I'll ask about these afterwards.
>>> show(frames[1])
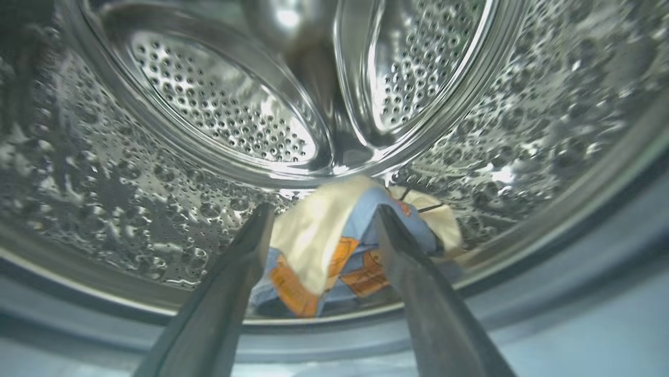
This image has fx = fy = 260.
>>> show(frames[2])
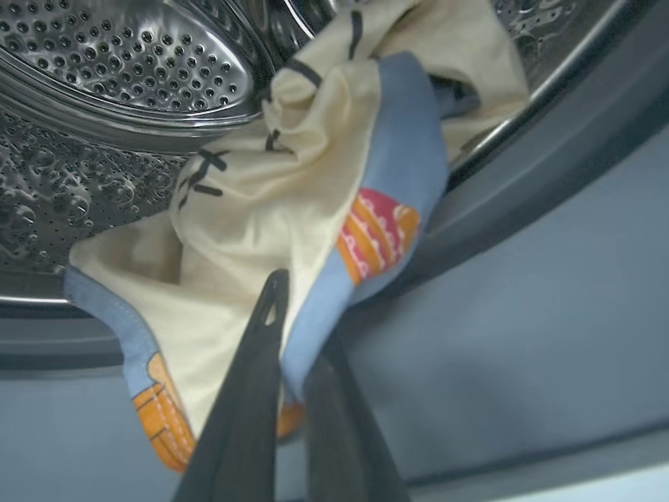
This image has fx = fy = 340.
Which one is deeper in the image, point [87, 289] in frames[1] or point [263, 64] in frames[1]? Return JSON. {"result": "point [263, 64] in frames[1]"}
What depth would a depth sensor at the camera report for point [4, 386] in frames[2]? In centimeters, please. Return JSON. {"result_cm": 12.2}
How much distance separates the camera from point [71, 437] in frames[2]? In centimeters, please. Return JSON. {"result_cm": 11.7}
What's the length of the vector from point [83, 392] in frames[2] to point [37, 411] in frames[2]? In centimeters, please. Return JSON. {"result_cm": 1.6}
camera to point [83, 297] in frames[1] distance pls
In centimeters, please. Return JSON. {"result_cm": 15.3}
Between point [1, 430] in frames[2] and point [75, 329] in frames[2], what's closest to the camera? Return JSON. {"result": "point [1, 430] in frames[2]"}
